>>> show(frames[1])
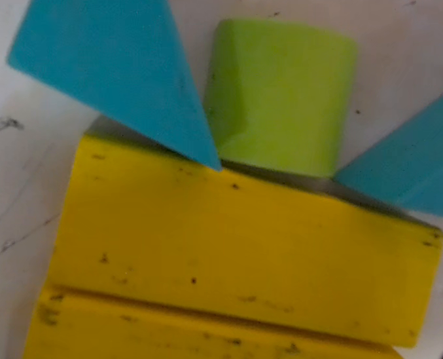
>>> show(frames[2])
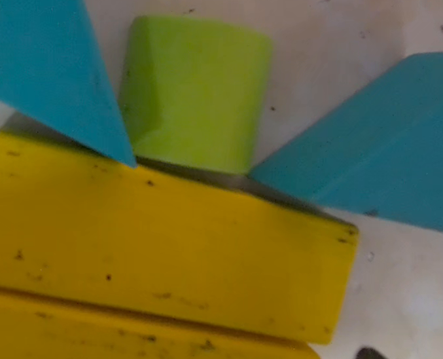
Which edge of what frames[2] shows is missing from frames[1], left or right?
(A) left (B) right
B
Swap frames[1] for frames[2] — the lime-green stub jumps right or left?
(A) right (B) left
B
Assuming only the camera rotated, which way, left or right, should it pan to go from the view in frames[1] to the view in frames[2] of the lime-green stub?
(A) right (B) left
A
